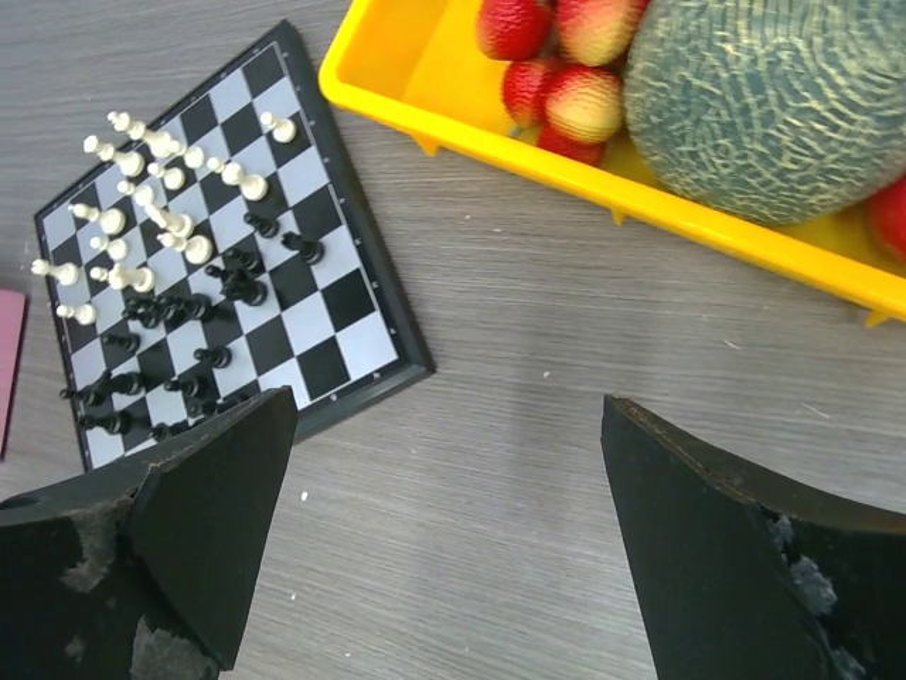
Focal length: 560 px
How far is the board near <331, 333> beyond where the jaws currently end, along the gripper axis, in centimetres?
13.9 centimetres
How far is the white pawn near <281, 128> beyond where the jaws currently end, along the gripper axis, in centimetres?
26.7 centimetres
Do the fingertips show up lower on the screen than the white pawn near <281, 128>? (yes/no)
yes
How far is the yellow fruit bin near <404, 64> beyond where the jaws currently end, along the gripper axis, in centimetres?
27.8 centimetres
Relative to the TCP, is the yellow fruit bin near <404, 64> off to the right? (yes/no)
no
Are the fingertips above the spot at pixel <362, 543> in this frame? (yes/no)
yes
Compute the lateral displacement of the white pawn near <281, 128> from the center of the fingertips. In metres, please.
0.117 metres to the left
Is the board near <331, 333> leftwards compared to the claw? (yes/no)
yes
